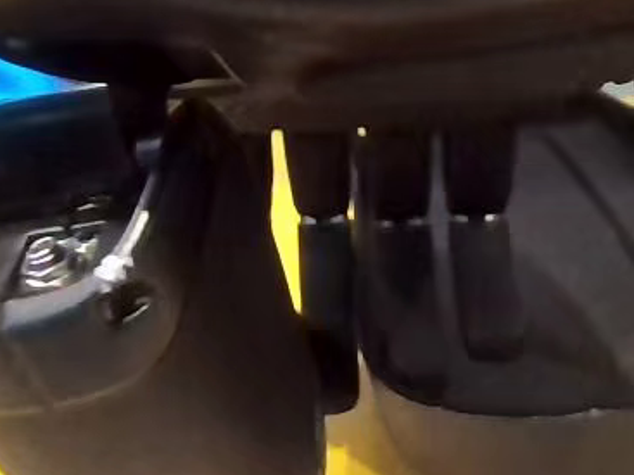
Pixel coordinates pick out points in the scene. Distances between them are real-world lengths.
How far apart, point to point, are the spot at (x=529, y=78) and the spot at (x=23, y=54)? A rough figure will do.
roughly 6 cm
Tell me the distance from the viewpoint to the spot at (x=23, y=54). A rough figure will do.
roughly 6 cm
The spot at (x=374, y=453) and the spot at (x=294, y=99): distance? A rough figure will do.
roughly 11 cm
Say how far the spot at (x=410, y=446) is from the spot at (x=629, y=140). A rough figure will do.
roughly 20 cm
